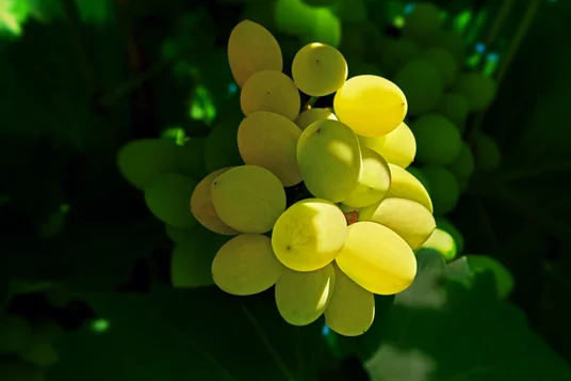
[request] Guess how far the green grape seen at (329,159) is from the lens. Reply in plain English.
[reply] Depth: 27.8 cm.
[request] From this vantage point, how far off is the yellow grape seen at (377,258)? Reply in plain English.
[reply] 28.3 cm from the camera.
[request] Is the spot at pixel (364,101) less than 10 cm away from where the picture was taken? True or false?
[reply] False
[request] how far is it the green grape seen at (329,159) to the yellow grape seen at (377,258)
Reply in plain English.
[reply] It's about 3.3 cm.
